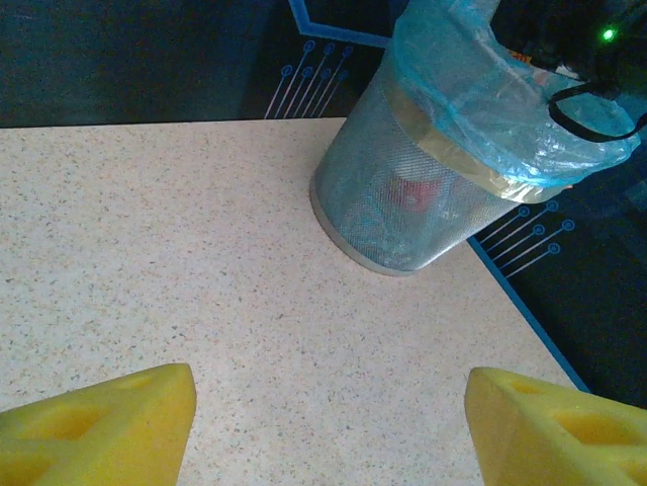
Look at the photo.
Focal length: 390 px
distance camera to the spot at pixel (552, 400): 7cm
the spot at pixel (577, 329) range from camera: 62cm
the spot at pixel (335, 417) depth value: 38cm
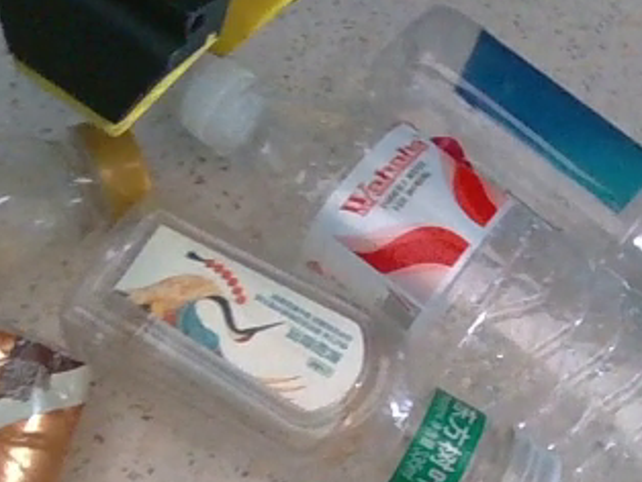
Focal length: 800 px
distance camera to the spot at pixel (144, 248): 25cm
the spot at pixel (295, 86) range from camera: 36cm
the spot at pixel (223, 107) depth value: 30cm
